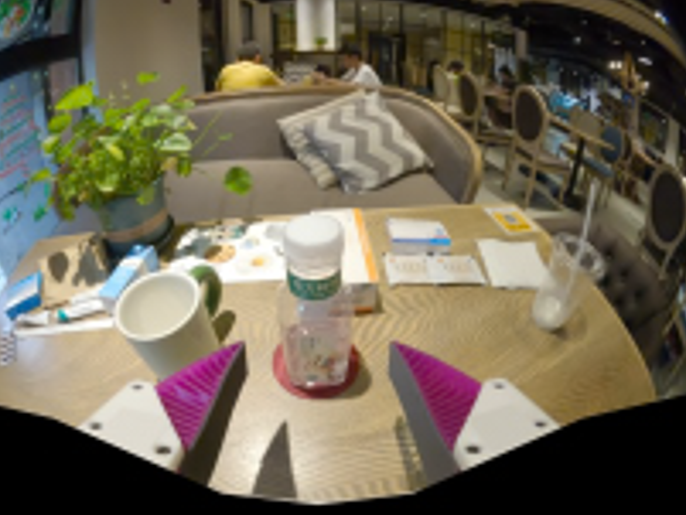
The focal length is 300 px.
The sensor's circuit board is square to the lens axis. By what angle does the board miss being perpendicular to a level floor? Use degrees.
approximately 39°
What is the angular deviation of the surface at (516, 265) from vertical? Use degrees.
approximately 89°
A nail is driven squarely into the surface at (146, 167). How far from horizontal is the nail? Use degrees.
approximately 2°
